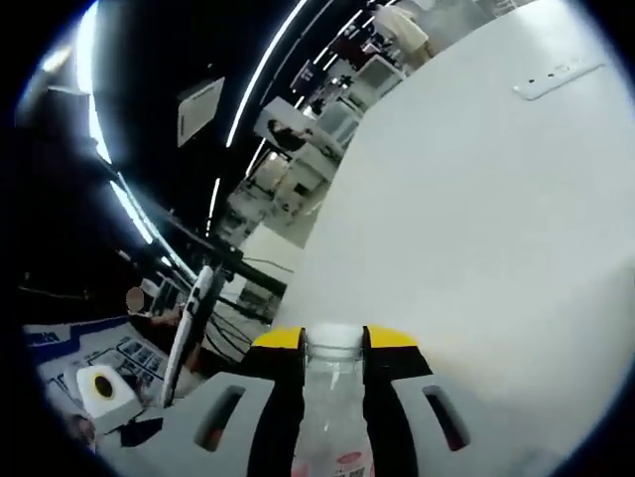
distance from camera to the spot at pixel (x=270, y=176) (m)?
4.70

Calculate the distance from the spot at pixel (x=298, y=205) to the spot at pixel (x=381, y=171). Measure in m.
4.34

Out of the spot at pixel (x=228, y=141) and the spot at pixel (x=245, y=87), which is closer in?
spot at pixel (x=245, y=87)

Camera-to-spot at pixel (x=298, y=205) range (m)?
4.57

Please report the distance between the lens and the spot at pixel (x=280, y=63). Measure in m.
3.89

The spot at pixel (x=381, y=171) vs the spot at pixel (x=307, y=148): is the first one farther from the camera? Return a boolean.
False

Please give distance of the spot at pixel (x=245, y=87) from the spot at pixel (x=270, y=176). Measure in m.
2.20

How distant is the spot at pixel (x=307, y=148) from the spot at pixel (x=228, y=141) (m)?
2.76

